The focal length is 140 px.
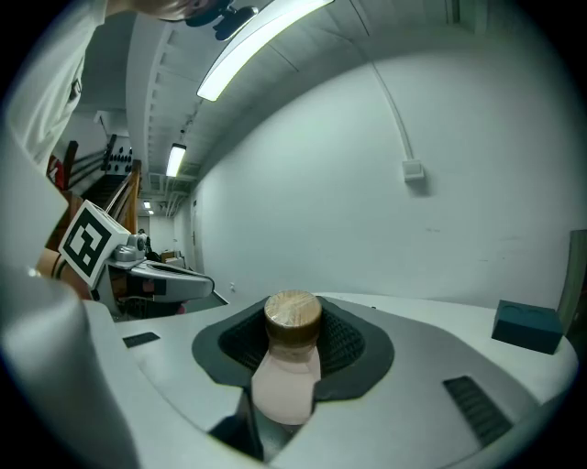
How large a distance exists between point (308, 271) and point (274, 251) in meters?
0.342

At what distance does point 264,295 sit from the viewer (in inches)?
47.82

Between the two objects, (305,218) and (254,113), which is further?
(254,113)

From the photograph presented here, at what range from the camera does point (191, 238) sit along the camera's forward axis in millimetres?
3378

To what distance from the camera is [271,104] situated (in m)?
1.094

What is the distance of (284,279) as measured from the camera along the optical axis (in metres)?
1.034

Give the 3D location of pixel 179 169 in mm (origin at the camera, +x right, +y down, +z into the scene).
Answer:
(-2712, -1496, 2519)

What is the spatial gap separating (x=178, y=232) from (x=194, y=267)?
254.5cm

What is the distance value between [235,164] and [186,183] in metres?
3.100

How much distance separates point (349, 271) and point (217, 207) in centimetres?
195.9

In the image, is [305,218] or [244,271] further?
[244,271]

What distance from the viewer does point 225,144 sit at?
1.774 metres

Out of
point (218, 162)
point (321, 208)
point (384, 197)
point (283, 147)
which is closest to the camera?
point (384, 197)

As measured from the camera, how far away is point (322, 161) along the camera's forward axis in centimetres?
79.0

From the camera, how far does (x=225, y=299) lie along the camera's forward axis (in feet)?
6.286

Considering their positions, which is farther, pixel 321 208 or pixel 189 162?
pixel 189 162

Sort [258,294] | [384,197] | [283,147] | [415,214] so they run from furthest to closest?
[258,294], [283,147], [384,197], [415,214]

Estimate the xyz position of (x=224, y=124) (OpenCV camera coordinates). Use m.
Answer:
(-1.063, -1.630, 1.629)

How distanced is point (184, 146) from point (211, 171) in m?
0.656

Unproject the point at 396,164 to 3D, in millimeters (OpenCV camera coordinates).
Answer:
(481, -326, 535)

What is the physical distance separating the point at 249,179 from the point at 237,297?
1424mm

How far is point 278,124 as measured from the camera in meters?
1.027

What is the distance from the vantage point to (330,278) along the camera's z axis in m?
0.786
